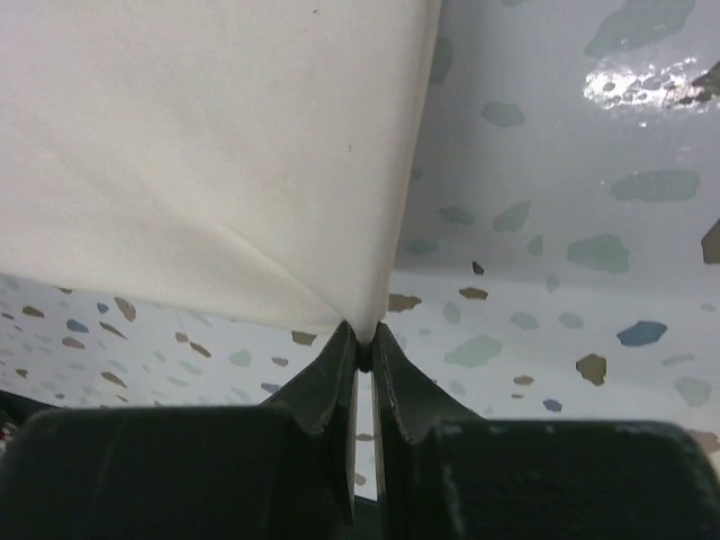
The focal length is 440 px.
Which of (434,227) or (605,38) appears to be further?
(434,227)

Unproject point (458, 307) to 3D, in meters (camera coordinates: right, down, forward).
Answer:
(0.035, 0.012, 0.173)

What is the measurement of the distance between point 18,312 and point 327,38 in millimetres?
296

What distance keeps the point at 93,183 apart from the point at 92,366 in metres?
0.221

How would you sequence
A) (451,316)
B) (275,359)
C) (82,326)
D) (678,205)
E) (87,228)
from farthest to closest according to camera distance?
(82,326) → (275,359) → (451,316) → (87,228) → (678,205)

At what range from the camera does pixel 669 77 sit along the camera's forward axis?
4.09 inches

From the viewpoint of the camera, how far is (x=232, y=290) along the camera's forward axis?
143 mm

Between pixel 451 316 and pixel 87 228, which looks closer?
pixel 87 228

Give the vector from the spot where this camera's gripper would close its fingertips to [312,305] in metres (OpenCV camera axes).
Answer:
(-0.016, -0.009, -0.011)

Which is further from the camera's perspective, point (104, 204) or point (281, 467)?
point (104, 204)

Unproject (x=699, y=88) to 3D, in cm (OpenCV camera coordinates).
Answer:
(7.8, -4.5, 10.4)

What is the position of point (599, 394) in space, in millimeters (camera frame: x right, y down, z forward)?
(96, 49, 184)

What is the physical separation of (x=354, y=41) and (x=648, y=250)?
10.6 centimetres

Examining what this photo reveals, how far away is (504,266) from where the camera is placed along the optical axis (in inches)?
6.05

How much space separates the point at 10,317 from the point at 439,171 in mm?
312

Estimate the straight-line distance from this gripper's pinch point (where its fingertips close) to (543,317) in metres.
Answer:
0.068

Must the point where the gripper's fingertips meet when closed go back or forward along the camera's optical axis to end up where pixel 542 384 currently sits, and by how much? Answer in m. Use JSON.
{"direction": "forward", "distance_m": 0.040}

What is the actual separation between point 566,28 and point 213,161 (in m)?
0.097

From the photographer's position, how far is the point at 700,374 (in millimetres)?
162

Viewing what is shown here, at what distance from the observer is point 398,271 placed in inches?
6.67

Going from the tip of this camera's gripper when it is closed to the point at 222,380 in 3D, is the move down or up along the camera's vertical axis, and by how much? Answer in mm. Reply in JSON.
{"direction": "down", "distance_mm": 45}

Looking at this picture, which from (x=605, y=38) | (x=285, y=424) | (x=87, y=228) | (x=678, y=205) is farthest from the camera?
(x=87, y=228)

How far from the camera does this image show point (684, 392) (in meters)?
0.170

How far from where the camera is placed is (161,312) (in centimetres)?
23.6

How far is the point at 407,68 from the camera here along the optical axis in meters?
0.101

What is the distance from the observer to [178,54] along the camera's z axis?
0.114 meters

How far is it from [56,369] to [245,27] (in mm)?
336
